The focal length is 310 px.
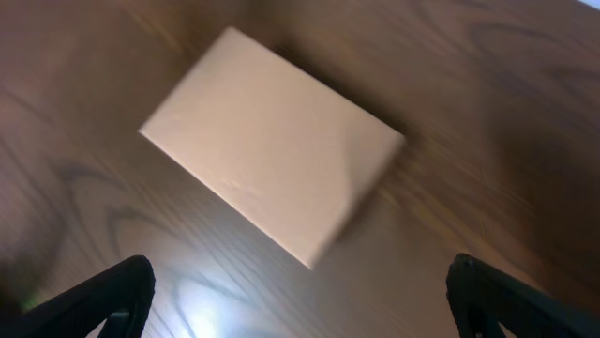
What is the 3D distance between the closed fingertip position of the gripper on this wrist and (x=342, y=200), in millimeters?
157

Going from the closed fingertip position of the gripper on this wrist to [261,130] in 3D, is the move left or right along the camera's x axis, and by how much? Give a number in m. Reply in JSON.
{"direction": "left", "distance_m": 0.032}

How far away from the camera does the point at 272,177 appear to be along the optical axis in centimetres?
25.8

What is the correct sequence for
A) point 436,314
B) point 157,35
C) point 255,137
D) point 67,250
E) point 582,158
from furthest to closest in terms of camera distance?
1. point 157,35
2. point 67,250
3. point 582,158
4. point 436,314
5. point 255,137

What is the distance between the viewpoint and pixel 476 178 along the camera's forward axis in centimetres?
34.2

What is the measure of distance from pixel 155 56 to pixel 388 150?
346mm

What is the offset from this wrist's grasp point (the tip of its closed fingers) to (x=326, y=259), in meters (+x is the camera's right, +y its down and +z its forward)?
(0.033, 0.067, 0.243)

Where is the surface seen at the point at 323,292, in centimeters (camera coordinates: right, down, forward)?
(2.9, 13.6, 33.0)

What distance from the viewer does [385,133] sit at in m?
0.259

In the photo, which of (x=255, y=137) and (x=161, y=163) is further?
(x=161, y=163)

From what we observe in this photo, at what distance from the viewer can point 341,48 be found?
1.289ft

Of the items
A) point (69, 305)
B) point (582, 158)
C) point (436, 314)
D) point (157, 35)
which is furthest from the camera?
point (157, 35)

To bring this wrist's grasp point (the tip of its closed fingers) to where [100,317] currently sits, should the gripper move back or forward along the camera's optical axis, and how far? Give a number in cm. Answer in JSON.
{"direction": "back", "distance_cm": 2.2}

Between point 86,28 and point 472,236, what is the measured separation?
58.0 centimetres

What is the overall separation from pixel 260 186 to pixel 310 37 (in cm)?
24.2

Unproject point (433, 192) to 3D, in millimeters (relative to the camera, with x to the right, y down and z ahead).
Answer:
(154, 28, 343)

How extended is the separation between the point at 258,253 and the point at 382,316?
15.0 cm

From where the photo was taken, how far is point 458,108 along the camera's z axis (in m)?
0.361

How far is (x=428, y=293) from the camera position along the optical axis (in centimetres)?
32.0

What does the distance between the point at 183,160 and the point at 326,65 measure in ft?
0.727

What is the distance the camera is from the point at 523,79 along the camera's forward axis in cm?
36.2

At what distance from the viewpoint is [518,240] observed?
1.062ft

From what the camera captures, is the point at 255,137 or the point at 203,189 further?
the point at 203,189

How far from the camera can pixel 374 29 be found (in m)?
0.395

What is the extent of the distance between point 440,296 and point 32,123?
55.7 centimetres

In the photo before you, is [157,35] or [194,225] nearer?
[194,225]

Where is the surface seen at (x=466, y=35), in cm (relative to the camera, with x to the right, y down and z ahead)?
(21.4, -16.7, 38.1)
